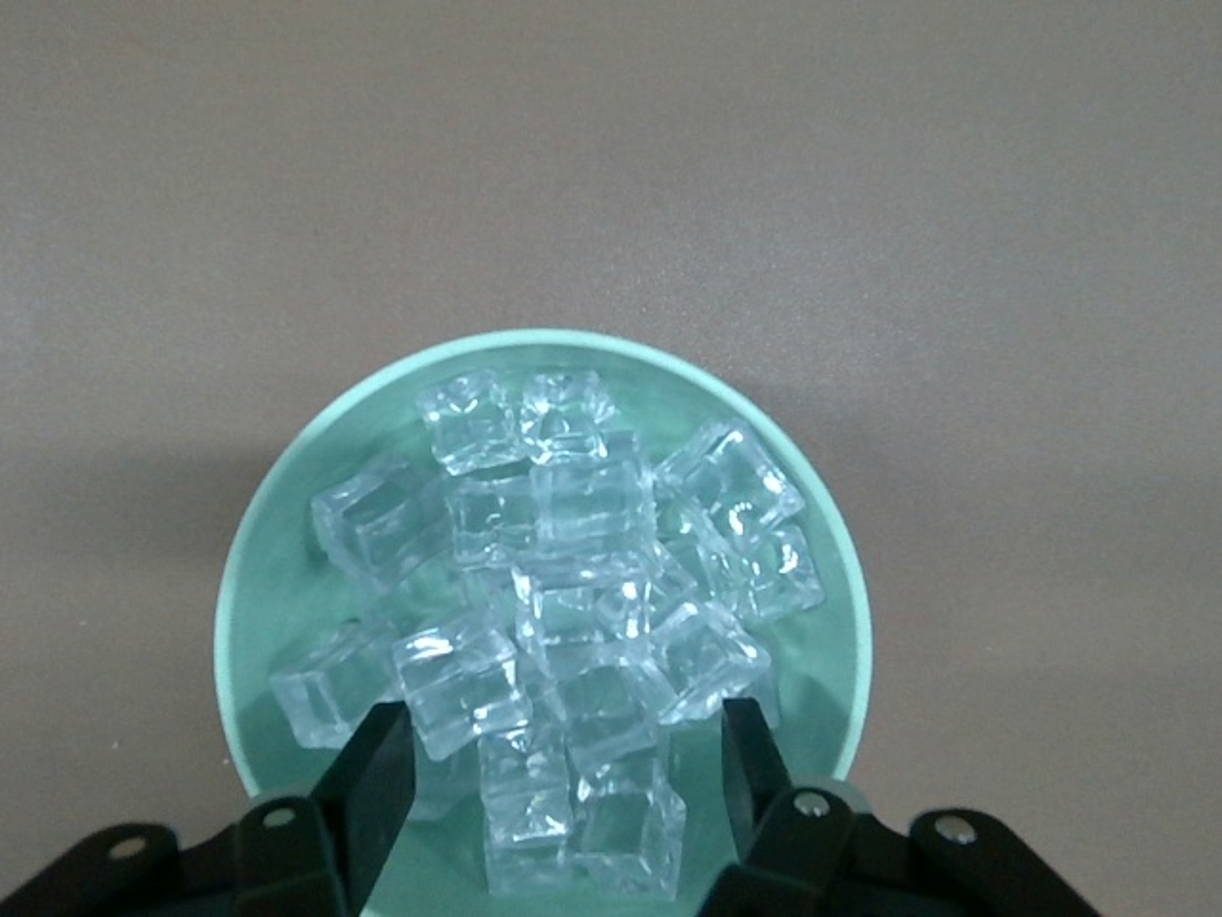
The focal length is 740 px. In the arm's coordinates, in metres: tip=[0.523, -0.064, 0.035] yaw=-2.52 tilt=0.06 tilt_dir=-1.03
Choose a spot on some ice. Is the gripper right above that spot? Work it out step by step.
Ice: pixel (564, 612)
Spot straight below the gripper: (568, 719)
Error right in the image ≈ -0.001 m
Error up in the image ≈ 0.025 m
Image right, in the arm's axes = (cos(yaw), sin(yaw)) = (cos(-2.52), sin(-2.52)) = (-0.813, -0.582)
Image up, in the arm's axes = (-sin(yaw), cos(yaw)) = (0.582, -0.813)
Move = error right * image right + error up * image up = -0.001 * (-0.813, -0.582) + 0.025 * (0.582, -0.813) = (0.015, -0.020) m
Target = tip + move = (0.523, -0.064) + (0.015, -0.020) = (0.538, -0.084) m
Distance to move = sqrt(0.015^2 + (-0.020)^2) = 0.025 m
Lined up (within 0.02 m)? 0.025 >= 0.02, so no
